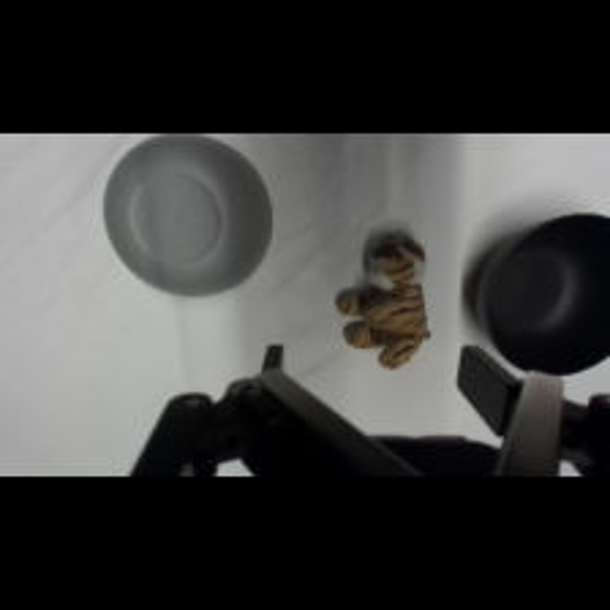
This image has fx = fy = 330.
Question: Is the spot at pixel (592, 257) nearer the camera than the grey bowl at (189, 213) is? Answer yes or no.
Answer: no

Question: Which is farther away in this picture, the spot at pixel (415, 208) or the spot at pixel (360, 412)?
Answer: the spot at pixel (360, 412)

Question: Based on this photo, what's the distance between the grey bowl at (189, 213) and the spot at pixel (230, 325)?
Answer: 141mm

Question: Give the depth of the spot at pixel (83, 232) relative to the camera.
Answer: 362mm

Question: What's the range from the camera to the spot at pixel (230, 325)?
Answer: 397mm

